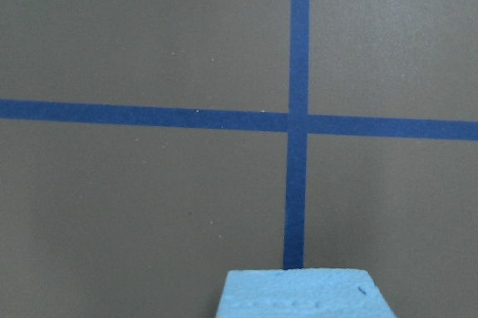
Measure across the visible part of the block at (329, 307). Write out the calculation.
Real size ≈ 5.7 cm
Edge pixels: (219, 307), (389, 307)
Apparent size = 389 − 219 = 170 px
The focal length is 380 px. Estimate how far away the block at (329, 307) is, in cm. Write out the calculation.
Distance = focal length × real size ÷ apparent size = 380 × 5.7 ÷ 170 = 12.7 cm
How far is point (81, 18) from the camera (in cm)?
20.3
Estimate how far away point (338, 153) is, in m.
0.194
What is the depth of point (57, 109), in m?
0.196
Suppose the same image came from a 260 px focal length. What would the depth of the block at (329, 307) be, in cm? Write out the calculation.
Distance = focal length × real size ÷ apparent size = 260 × 5.7 ÷ 170 = 8.7 cm
